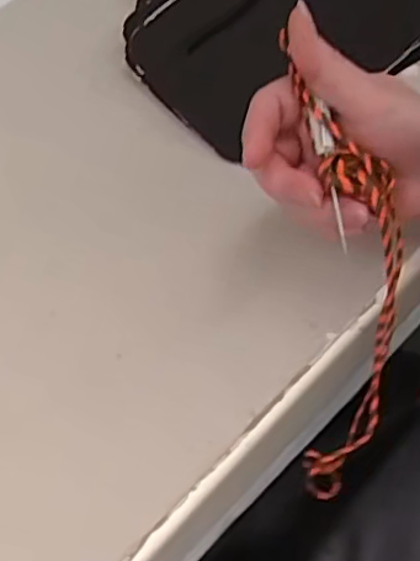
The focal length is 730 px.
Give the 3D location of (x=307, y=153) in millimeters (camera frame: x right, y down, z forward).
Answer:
(50, -65, 370)

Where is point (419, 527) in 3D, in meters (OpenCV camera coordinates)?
(0.142, 0.167, 0.519)

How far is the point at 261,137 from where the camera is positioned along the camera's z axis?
13.17 inches

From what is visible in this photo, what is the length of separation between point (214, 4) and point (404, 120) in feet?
0.687

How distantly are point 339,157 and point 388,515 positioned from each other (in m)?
0.311

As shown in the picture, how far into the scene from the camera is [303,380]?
1.239 feet

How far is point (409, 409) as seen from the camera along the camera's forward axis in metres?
0.574

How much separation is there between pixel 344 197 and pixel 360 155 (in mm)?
22

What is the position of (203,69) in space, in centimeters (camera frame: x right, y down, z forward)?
(-0.4, -14.3, 48.4)

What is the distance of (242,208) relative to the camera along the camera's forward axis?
0.438 meters

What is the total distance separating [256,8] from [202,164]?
13.5 cm

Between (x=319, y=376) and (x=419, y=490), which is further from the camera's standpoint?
(x=419, y=490)

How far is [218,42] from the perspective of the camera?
1.603 feet

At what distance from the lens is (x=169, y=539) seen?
341mm

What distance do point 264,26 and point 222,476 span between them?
0.308 m

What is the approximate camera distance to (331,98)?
1.124ft

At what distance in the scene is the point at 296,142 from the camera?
364 millimetres

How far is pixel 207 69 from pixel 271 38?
0.173 feet

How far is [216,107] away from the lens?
487 mm
